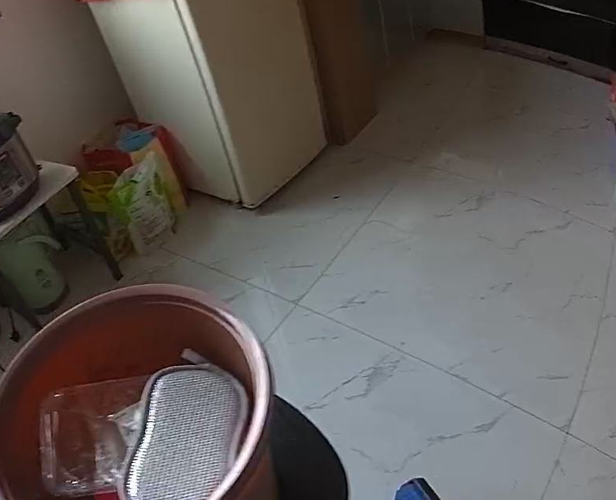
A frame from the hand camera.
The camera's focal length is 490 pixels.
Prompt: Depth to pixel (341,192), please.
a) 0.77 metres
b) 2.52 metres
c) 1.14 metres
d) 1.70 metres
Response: d

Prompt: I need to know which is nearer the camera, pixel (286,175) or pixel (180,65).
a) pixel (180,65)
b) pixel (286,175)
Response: a

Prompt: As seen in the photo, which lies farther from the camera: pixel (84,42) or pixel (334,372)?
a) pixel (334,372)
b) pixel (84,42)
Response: b

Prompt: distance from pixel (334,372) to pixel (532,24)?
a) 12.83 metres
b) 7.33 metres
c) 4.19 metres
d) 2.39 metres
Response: d

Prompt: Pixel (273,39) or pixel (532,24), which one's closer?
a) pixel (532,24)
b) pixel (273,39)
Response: b

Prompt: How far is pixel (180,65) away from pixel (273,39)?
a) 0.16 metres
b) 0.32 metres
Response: b

